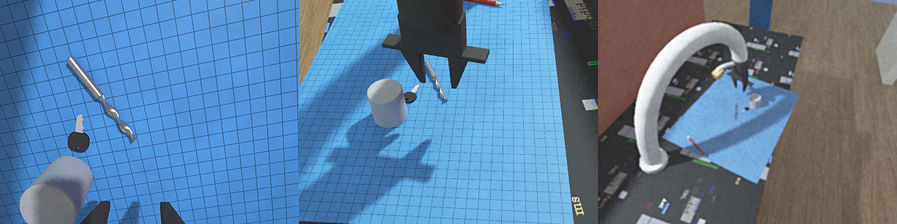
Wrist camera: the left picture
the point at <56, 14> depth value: 17.6 cm
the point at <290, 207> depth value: 22.3 cm
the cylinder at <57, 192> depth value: 16.4 cm
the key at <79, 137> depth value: 20.2 cm
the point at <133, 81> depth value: 19.0 cm
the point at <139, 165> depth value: 21.3 cm
